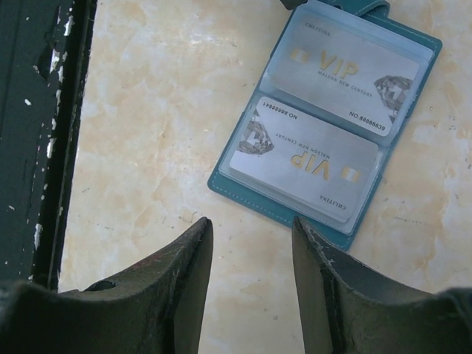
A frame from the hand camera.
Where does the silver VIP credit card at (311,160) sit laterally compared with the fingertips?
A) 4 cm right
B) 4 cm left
A

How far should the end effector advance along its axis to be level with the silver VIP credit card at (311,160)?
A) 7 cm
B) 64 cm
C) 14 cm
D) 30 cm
A

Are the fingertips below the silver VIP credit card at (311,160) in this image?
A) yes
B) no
A

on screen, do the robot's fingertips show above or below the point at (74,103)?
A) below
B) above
A

